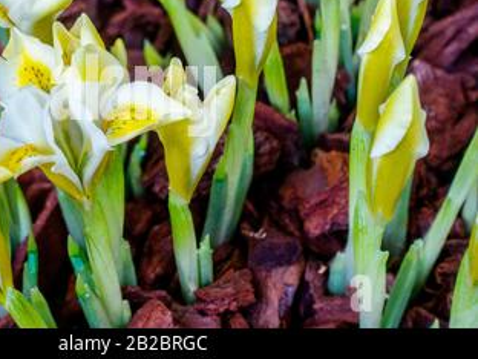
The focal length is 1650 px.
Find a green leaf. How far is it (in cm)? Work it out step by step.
Pixel: (23, 310)
Endpoints: (6, 292), (40, 327)
Size in pixels = √((40 - 6)² + (327 - 292)²) = 49 px
Physical size ≈ 1.6 cm
Distance = focal length × physical size / size in pixels = 1650 × 1.6 / 49 = 53.9 cm
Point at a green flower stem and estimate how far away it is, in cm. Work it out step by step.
Pixel: (354, 197)
Endpoints: (339, 293), (362, 125)
Size in pixels = √((362 - 339)² + (293 - 125)²) = 170 px
Physical size ≈ 5.6 cm
Distance = focal length × physical size / size in pixels = 1650 × 5.6 / 170 = 54.4 cm
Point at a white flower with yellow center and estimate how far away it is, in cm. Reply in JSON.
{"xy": [71, 134], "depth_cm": 50.7}
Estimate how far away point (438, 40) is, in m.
0.66
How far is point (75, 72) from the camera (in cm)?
48.5
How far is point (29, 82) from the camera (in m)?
0.51
